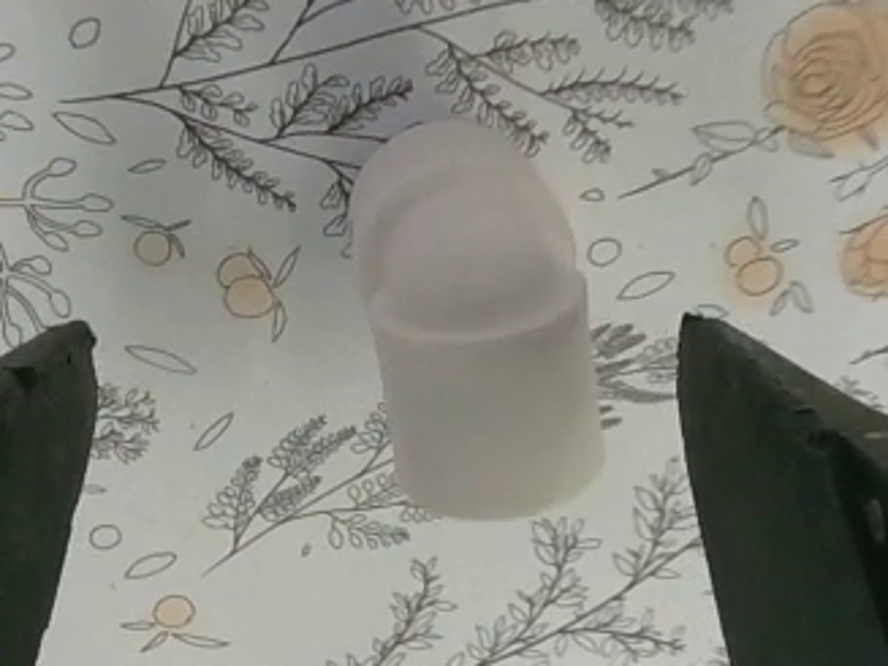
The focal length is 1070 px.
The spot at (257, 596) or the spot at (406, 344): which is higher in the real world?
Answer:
the spot at (406, 344)
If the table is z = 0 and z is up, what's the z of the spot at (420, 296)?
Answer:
about 4.9 centimetres
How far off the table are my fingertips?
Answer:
about 5.6 centimetres
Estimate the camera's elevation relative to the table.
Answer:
about 19.3 centimetres
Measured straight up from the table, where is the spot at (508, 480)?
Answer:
about 5.7 centimetres
